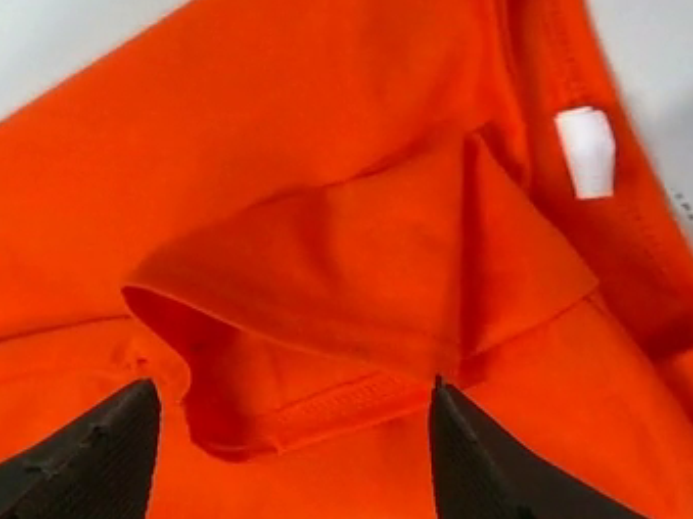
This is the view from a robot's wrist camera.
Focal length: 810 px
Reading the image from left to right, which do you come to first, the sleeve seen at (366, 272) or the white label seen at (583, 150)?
the sleeve
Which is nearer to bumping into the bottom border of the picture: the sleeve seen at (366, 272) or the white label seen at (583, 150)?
the sleeve
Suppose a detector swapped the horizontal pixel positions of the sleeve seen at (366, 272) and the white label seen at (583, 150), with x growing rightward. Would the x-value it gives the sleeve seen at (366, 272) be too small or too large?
too large
